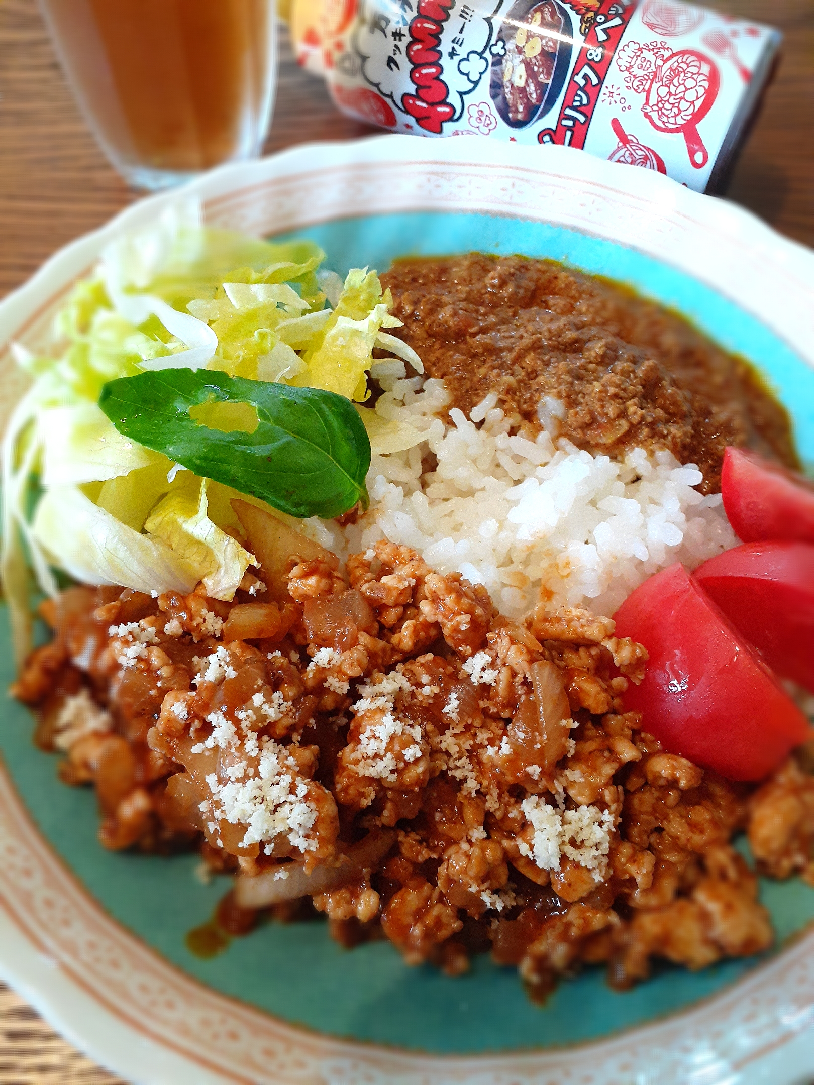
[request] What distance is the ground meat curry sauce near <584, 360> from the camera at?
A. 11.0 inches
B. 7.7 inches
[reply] A
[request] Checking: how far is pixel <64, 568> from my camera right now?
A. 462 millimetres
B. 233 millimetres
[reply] B
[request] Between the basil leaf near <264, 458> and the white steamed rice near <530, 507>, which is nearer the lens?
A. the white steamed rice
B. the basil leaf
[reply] B
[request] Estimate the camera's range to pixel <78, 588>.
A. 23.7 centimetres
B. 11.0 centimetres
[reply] A
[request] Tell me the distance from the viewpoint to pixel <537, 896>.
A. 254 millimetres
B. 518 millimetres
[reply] A
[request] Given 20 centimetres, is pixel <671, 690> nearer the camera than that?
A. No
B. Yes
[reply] A
